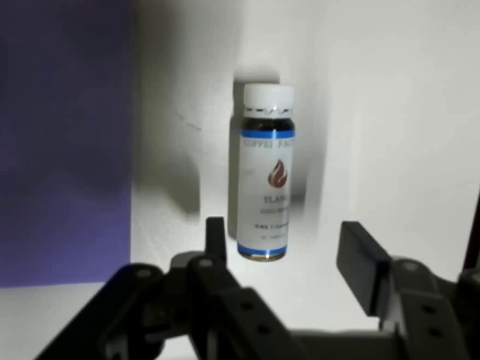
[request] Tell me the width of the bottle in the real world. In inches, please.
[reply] 0.9in
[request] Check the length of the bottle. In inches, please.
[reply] 3.1in
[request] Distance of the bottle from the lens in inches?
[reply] 7.0in
